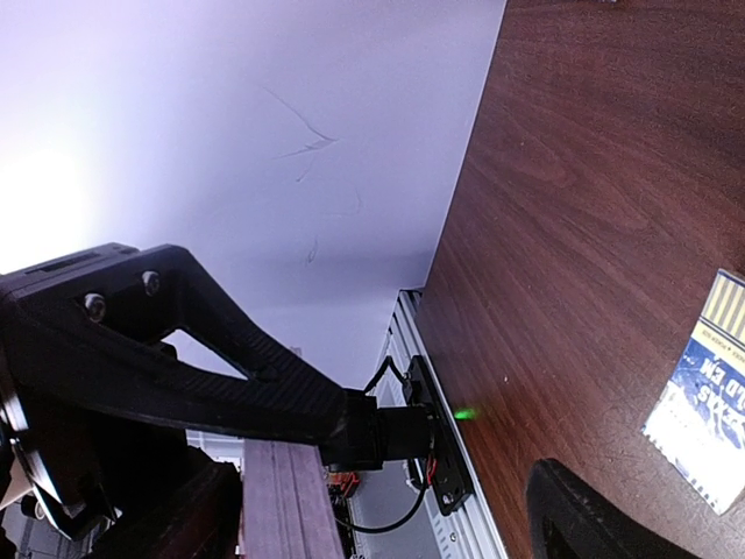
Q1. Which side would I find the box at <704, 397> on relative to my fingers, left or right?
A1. right

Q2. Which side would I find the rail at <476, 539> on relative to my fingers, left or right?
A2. right

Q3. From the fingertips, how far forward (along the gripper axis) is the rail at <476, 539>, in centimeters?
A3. 12.8 cm

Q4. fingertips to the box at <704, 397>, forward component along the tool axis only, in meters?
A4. 0.034 m

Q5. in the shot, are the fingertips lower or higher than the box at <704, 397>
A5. lower

